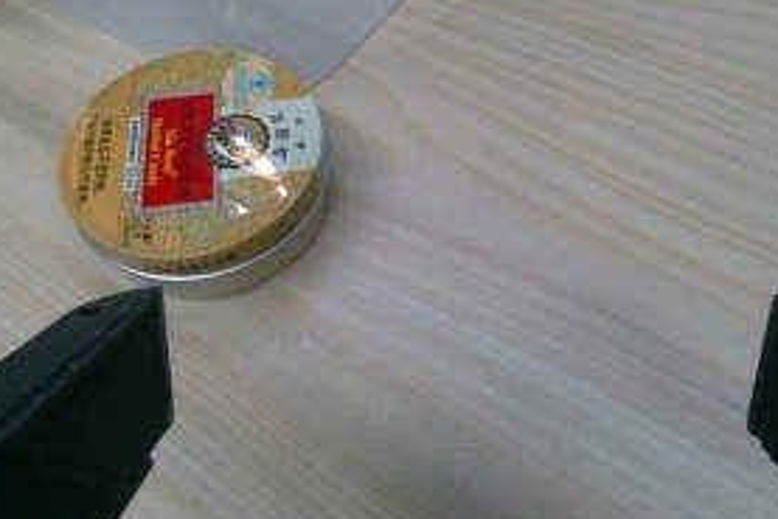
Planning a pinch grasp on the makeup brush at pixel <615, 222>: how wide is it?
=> I don't see a makeup brush.
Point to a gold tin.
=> <198, 169>
